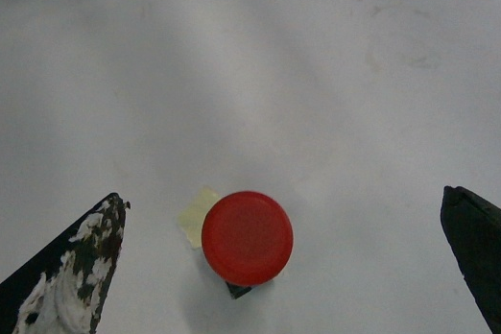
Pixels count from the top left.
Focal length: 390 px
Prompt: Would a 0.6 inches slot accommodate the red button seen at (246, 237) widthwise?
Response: no

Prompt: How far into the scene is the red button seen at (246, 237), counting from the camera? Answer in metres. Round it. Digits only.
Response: 0.16

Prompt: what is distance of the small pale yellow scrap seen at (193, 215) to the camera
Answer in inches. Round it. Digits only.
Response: 9

